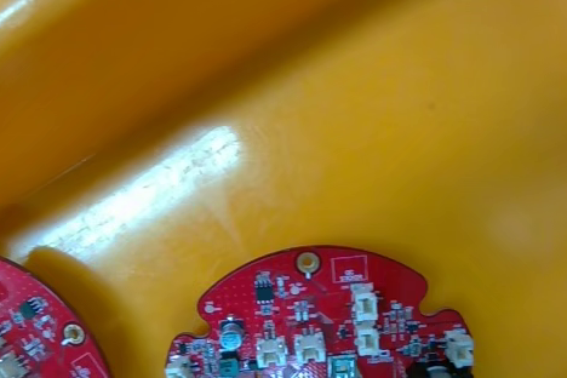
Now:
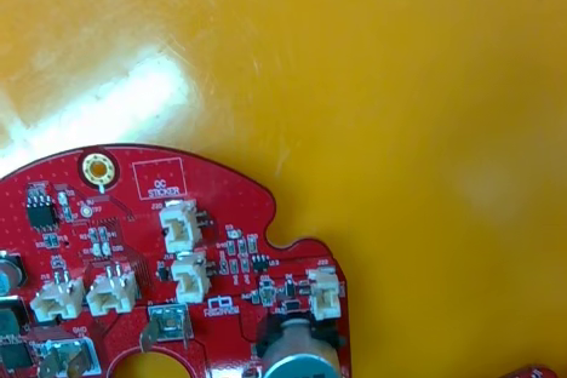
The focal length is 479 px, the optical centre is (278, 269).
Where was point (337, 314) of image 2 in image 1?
[471, 363]
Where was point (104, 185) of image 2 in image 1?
[310, 273]
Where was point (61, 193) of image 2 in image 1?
[279, 278]
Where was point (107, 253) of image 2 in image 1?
[305, 319]
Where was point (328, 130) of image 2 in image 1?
[456, 230]
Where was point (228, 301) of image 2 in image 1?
[386, 352]
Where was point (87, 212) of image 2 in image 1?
[295, 291]
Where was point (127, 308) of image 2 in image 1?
[322, 358]
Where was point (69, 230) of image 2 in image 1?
[281, 303]
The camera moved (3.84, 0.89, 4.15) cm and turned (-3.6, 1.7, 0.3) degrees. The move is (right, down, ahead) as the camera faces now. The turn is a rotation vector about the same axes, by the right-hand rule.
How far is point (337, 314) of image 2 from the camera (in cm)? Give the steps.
Same point in image 1: (471, 363)
Lens distortion: small
With the camera's turn undone = (471, 363) rotated by (3.6, -1.7, -0.3) degrees = (453, 330)
Shift in x = 453 − 337 = 116 px
Pixels from centre = 453 − 278 = 175 px
Depth = (focal length × move right − pixels from centre × move ahead) / shift = (479 × 3.84 − 175 × 4.15) / 116 = (1839.36 − 726.25) / 116 = 1113.11 / 116 = 9.6 cm
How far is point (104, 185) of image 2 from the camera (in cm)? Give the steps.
Same point in image 1: (310, 273)
Lens distortion: small
With the camera's turn undone = (310, 273) rotated by (3.6, -1.7, -0.3) degrees = (296, 243)
Shift in x = 296 − 104 = 192 px
Pixels from centre = 296 − 278 = 18 px
Depth = (focal length × move right − pixels from centre × move ahead) / shift = (479 × 3.84 − 18 × 4.15) / 192 = (1839.36 − 74.7) / 192 = 1764.66 / 192 = 9.2 cm
